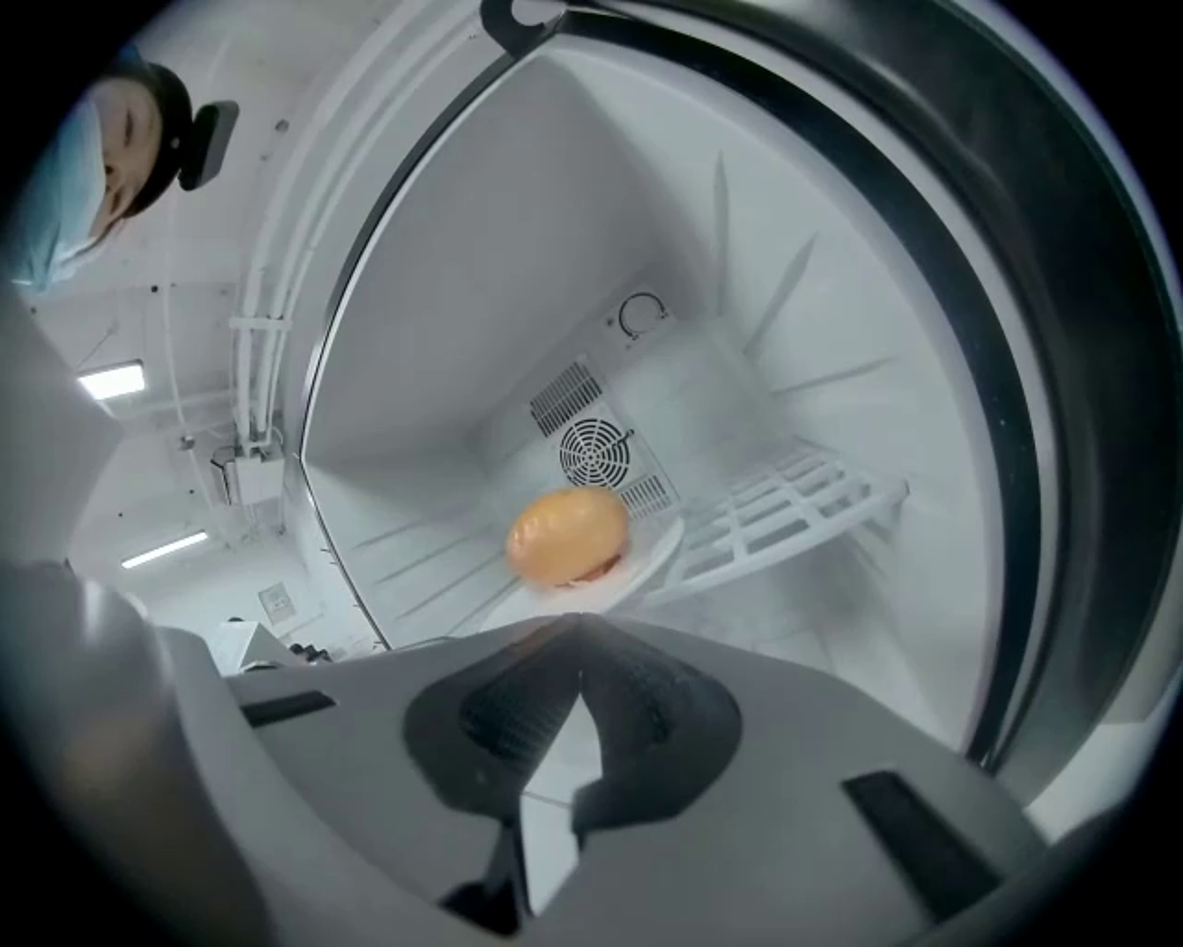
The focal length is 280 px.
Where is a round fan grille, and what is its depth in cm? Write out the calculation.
Position in the image: (594, 448)
Edges: (560, 450), (628, 454)
Size in the image = sqrt((628 - 560)^2 + (454 - 450)^2) = 68 px
Physical size ≈ 7.8 cm
Depth = focal length * physical size / size in the image = 280 * 7.8 / 68 = 32.1 cm
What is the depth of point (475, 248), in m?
0.143
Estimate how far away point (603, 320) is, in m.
0.266
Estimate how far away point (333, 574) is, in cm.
220.4
